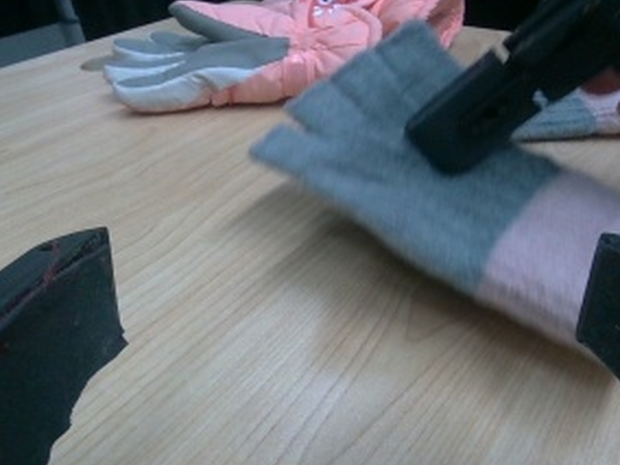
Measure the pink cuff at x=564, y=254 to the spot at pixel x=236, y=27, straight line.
I get 28.0 centimetres.
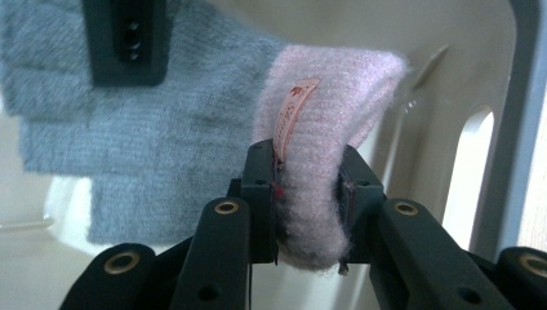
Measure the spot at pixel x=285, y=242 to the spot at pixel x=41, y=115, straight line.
I get 11.2 centimetres.
